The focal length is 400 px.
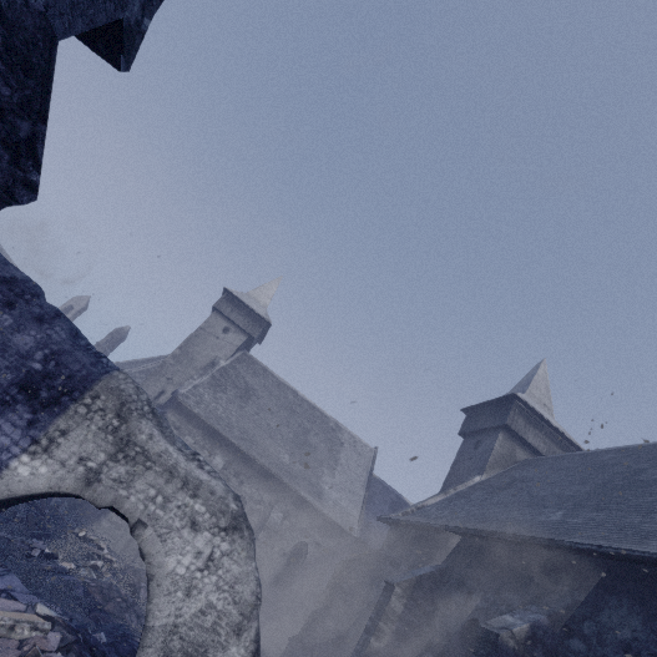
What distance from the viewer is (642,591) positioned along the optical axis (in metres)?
7.08

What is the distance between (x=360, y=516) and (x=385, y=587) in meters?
13.5

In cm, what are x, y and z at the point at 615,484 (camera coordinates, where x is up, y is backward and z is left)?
(-432, -1123, -804)

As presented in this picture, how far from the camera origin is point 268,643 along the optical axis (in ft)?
68.5

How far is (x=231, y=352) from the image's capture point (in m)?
28.2

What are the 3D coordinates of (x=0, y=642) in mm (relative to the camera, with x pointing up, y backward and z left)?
(-5291, -7261, 5543)

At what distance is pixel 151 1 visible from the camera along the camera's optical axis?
489 centimetres

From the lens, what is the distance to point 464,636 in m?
10.2

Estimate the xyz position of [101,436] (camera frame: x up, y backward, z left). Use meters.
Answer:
(-1.49, -5.75, 3.15)

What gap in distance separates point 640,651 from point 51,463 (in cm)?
936

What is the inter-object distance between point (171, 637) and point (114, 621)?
850cm

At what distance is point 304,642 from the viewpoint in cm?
1473

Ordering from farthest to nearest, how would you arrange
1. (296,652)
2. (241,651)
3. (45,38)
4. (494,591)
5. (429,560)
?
(296,652)
(429,560)
(494,591)
(241,651)
(45,38)

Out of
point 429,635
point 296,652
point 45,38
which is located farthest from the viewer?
point 296,652

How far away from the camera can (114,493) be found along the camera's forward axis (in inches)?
217

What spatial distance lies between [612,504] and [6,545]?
15.6m

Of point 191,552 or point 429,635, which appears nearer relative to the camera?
point 191,552

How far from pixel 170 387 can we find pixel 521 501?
2106 centimetres

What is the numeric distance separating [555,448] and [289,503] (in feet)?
47.2

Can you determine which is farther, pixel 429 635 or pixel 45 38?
pixel 429 635

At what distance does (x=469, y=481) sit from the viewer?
58.8ft

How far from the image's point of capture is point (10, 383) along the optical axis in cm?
575

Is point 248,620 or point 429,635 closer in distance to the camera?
point 248,620
